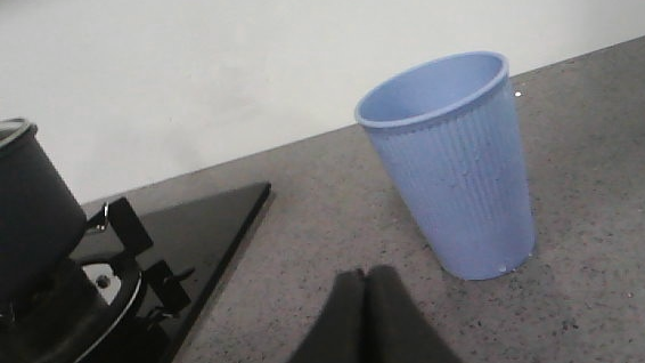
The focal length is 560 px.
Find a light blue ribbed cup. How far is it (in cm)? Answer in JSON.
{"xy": [441, 124], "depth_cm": 25.1}
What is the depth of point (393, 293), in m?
0.099
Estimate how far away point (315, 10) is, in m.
0.563
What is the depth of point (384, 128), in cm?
26.1
